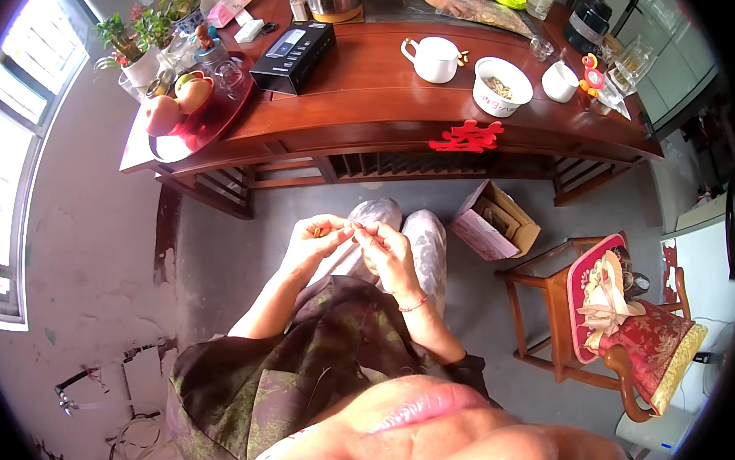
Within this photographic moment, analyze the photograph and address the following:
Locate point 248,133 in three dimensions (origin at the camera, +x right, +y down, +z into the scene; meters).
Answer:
(-0.229, -0.187, 0.431)

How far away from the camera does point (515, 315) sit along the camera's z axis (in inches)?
35.70

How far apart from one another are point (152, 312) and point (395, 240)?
1199 millimetres

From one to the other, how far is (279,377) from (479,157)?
39.28 inches

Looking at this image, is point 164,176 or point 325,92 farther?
point 164,176

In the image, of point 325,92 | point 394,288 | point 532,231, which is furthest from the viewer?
point 532,231

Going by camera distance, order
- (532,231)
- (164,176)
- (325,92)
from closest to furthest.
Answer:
(325,92) < (164,176) < (532,231)

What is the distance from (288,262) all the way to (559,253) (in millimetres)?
1193

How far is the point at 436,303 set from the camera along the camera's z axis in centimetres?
55.2

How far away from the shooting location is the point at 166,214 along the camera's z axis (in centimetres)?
103.7

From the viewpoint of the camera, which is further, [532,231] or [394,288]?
[532,231]

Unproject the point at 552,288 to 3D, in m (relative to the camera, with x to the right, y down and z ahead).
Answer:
(0.576, 0.186, 0.626)

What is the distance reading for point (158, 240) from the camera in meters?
0.974

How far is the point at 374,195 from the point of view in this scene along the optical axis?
1148mm

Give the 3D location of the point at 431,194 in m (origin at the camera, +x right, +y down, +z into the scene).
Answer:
(0.297, -0.166, 1.157)

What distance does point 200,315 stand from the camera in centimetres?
104.3

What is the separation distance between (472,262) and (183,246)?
148.3 centimetres

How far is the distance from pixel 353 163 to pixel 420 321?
2.392 feet

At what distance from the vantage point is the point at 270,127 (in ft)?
1.399

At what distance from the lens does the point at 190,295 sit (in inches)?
42.09

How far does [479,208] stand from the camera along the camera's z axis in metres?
0.933

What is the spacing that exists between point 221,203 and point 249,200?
0.200 meters

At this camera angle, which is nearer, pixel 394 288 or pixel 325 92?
pixel 394 288
